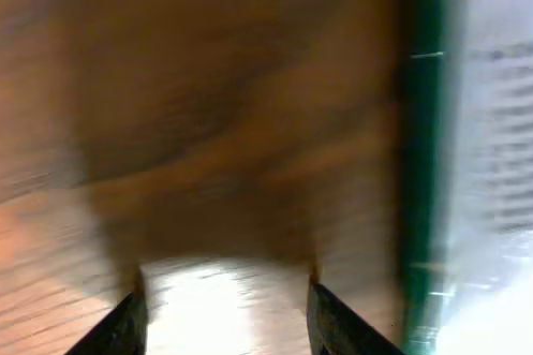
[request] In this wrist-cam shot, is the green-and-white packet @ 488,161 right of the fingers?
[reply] yes
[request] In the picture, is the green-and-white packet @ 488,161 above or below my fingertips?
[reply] above
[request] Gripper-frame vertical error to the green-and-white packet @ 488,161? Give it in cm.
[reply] 4.3cm up
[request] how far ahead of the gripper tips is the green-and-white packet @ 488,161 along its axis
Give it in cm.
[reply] 0.7cm
